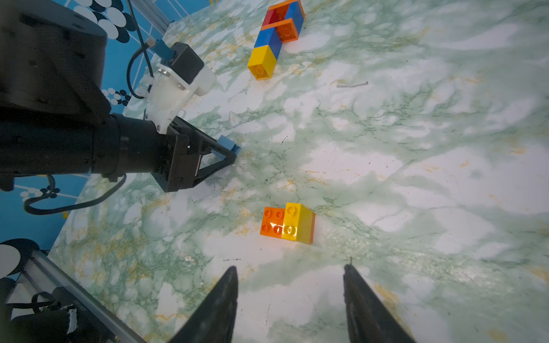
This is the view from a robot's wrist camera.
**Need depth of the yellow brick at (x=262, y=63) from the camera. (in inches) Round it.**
12 inches

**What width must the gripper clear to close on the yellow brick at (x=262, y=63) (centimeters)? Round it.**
4 centimeters

